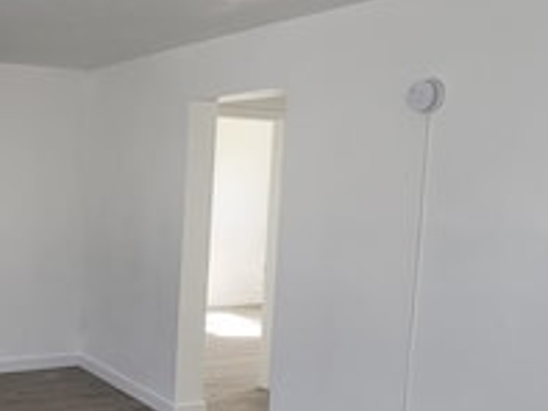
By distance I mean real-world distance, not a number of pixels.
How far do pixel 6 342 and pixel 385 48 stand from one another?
3.24 meters

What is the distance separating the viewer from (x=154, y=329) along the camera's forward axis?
4664 millimetres

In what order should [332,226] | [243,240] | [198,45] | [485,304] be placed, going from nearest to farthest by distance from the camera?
[485,304] < [332,226] < [198,45] < [243,240]

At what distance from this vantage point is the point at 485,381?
2946 mm

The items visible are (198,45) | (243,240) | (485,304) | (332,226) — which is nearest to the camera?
(485,304)

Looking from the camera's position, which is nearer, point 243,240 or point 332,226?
point 332,226

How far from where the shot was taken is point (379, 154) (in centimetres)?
332

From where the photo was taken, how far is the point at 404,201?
3216 mm

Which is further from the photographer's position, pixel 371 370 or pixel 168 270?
pixel 168 270

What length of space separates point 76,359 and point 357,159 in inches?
115

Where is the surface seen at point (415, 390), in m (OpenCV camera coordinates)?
(0.51, 0.72, 3.17)

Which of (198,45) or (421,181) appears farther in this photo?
(198,45)

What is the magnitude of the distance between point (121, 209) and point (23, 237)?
747 mm

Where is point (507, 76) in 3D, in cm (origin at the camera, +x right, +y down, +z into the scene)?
(73, -42, 291)

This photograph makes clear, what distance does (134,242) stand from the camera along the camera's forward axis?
4.83 m

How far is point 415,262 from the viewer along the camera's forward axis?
10.4 ft

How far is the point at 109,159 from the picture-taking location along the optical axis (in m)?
5.06

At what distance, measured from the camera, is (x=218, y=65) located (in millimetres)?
4142

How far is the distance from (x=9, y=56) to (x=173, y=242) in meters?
1.59

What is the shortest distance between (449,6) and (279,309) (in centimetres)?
151

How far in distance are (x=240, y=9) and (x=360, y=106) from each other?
66cm

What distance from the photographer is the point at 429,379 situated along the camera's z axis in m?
3.12

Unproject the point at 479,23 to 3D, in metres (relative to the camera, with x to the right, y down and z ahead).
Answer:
(0.65, -0.62, 2.98)
